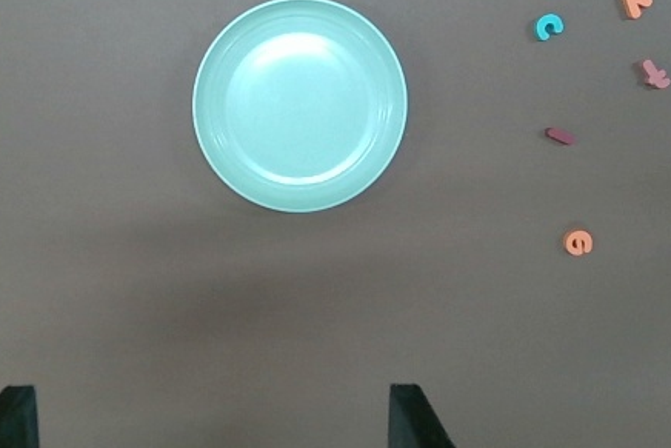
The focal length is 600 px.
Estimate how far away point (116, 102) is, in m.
0.573
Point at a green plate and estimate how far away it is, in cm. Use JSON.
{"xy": [300, 96], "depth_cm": 56.8}
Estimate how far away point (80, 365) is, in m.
0.610
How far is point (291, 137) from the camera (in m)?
0.572
